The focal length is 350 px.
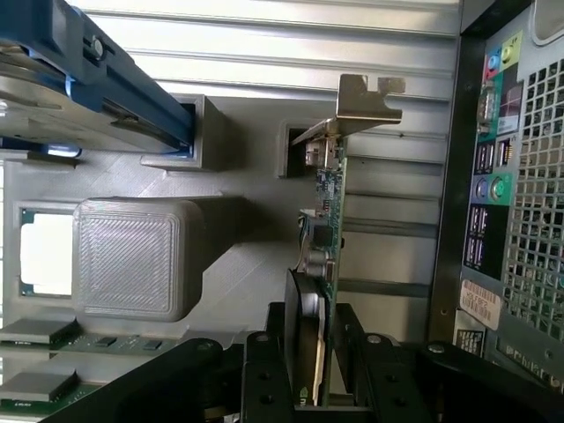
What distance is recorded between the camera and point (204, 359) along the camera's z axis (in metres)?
0.09

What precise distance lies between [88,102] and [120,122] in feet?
0.11

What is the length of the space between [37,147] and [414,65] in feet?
0.78

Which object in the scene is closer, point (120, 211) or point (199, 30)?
point (120, 211)

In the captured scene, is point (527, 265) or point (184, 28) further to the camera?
point (184, 28)

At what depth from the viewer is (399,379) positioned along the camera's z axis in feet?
0.27

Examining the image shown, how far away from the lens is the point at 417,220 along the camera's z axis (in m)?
0.22

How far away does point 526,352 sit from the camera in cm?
14.6

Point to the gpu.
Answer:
(327, 219)

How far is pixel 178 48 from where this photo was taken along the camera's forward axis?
8.69 inches

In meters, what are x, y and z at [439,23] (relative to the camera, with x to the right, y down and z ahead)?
(0.098, -0.120, 0.214)

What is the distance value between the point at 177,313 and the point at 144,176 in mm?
160

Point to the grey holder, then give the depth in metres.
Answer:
[239, 264], 0.221 metres

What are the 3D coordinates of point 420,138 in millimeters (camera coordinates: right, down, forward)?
(88, -49, 219)

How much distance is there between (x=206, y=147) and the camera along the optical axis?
7.29 inches

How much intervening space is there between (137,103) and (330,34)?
148 millimetres

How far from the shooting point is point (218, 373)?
0.315 feet

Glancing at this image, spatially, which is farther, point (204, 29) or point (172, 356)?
point (204, 29)

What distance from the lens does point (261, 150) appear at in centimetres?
21.6
